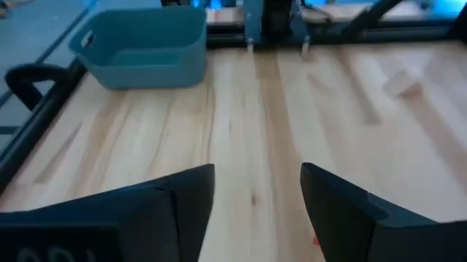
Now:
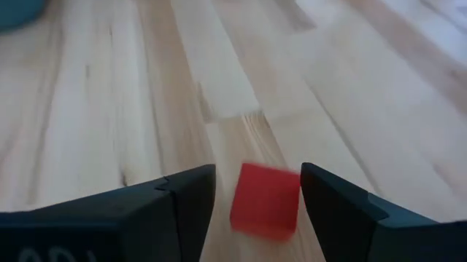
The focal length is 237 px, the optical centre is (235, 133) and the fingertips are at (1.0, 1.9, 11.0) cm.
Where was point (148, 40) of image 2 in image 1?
[267, 111]
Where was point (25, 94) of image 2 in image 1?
[195, 135]
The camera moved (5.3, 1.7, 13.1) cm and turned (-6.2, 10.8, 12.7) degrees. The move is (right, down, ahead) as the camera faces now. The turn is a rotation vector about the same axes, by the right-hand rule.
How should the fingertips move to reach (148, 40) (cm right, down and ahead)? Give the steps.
In image 1: (267, 111)
Lens distortion: small
With the camera's turn undone = (267, 111) rotated by (6.2, -10.8, -12.7) degrees = (214, 83)
Parallax in x = 214 - 148 = 66 px
Pixels from centre = 214 - 235 = -21 px
Depth = (focal length * move right - pixels from centre * move ahead) / parallax = (237 * 5.3 - (-21) * 13.1) / 66 = (1256.1 - (-275.1)) / 66 = 1531.2 / 66 = 23.2 cm
Right of the camera ≈ -8.6 cm
Down from the camera ≈ -9.3 cm
From the fingertips = (right, down, depth) - fingertips = (-8.6, -9.3, 23.2) - (1.0, 1.9, 11.0) = (-9.6, -11.2, 12.2) cm
If I closed now, would that point be between the fingertips? no
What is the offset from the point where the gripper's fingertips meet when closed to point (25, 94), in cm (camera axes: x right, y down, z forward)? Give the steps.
In image 1: (195, 135)
Lens distortion: small
With the camera's turn undone = (195, 135) rotated by (6.2, -10.8, -12.7) degrees = (146, 123)
Parallax in x = 146 - 25 = 121 px
Pixels from centre = 146 - 235 = -89 px
Depth = (focal length * move right - pixels from centre * move ahead) / parallax = (237 * 5.3 - (-89) * 13.1) / 121 = (1256.1 - (-1165.9)) / 121 = 2422 / 121 = 20.0 cm
Right of the camera ≈ -17.9 cm
Down from the camera ≈ -3.3 cm
From the fingertips = (right, down, depth) - fingertips = (-17.9, -3.3, 20.0) - (1.0, 1.9, 11.0) = (-18.9, -5.2, 9.0) cm
If I closed now, would that point be between the fingertips? no
